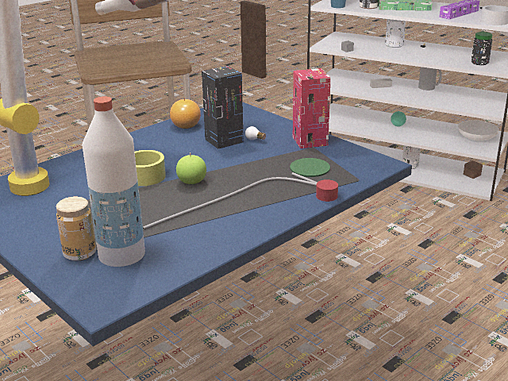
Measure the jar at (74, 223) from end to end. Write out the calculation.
Real size ≈ 11.8 cm
Edge pixels: (70, 197), (81, 259)
Apparent size = √((81 − 70)² + (259 − 197)²) = 63 px
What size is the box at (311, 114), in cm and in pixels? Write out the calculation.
Real size ≈ 19.1 cm
Edge pixels: (311, 69), (311, 147)
Apparent size = 147 − 69 = 78 px
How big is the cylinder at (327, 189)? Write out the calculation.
Real size ≈ 5.0 cm
Edge pixels: (327, 179), (327, 201)
Apparent size = 201 − 179 = 22 px
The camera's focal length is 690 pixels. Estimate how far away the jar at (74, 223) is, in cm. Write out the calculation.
Depth = focal length × real size / apparent size = 690 × 11.8 / 63 = 129.2 cm
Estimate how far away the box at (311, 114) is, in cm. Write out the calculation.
Depth = focal length × real size / apparent size = 690 × 19.1 / 78 = 169.0 cm
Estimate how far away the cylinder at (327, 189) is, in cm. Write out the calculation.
Depth = focal length × real size / apparent size = 690 × 5.0 / 22 = 156.8 cm
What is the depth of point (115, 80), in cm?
269.8
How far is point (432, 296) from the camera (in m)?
2.174
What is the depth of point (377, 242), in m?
2.455
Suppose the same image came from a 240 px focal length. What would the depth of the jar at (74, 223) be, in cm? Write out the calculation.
Depth = focal length × real size / apparent size = 240 × 11.8 / 63 = 45.0 cm
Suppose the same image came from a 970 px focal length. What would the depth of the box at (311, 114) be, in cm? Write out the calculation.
Depth = focal length × real size / apparent size = 970 × 19.1 / 78 = 237.5 cm
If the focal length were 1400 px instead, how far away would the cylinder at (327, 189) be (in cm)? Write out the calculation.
Depth = focal length × real size / apparent size = 1400 × 5.0 / 22 = 318.2 cm
